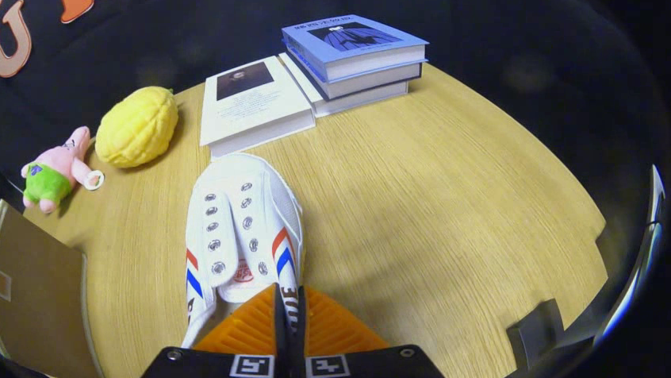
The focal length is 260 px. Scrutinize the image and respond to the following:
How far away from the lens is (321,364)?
64mm

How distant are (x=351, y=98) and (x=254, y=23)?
41.9 centimetres

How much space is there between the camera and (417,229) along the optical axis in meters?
0.24

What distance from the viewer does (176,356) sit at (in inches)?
2.20

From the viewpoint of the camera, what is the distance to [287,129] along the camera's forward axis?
34.8cm

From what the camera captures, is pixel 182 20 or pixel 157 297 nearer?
pixel 157 297

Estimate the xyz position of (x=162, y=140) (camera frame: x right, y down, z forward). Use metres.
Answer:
(-0.271, -0.089, 0.341)

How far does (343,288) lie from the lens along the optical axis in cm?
21.3

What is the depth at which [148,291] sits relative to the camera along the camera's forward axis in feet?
0.70

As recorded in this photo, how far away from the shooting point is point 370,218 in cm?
25.7

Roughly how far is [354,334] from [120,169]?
0.50m

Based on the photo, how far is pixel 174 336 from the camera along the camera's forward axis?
0.594ft

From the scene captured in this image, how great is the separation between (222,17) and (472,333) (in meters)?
0.79

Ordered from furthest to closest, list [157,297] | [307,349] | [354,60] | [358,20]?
[358,20], [354,60], [157,297], [307,349]

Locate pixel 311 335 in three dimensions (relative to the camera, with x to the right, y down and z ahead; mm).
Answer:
(-7, 69, 91)

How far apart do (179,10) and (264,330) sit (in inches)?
28.44

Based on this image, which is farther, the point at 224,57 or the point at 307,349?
the point at 224,57

